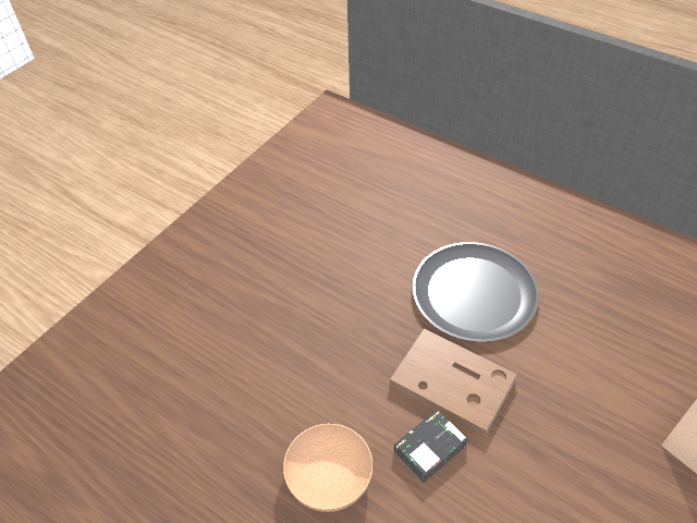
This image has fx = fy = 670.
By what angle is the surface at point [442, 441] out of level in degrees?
0 degrees
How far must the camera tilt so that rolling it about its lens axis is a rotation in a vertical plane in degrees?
50 degrees
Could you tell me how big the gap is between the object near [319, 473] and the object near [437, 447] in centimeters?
3 centimetres
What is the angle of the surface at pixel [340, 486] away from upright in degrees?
90 degrees
